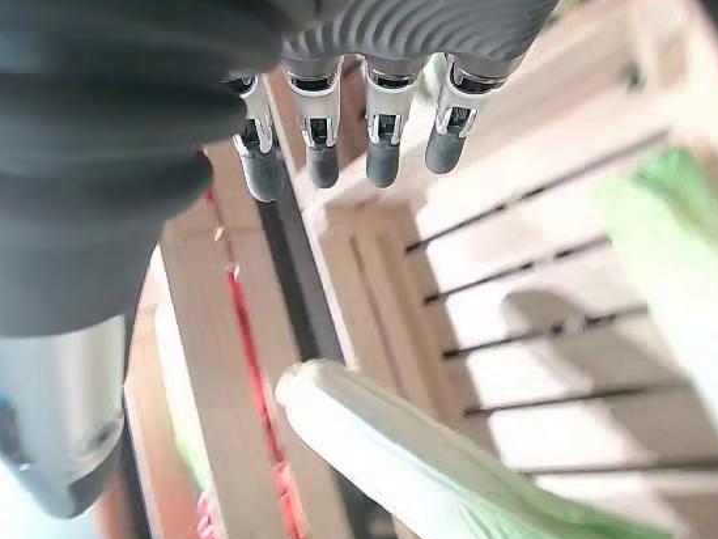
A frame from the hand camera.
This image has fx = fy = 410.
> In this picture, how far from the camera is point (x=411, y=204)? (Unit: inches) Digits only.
22.3
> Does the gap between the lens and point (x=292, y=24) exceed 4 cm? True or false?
True.
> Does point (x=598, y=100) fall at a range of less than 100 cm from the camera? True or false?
True.
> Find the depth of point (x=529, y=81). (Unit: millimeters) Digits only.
370
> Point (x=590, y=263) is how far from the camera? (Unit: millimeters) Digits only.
444
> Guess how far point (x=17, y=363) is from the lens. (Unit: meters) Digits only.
0.057
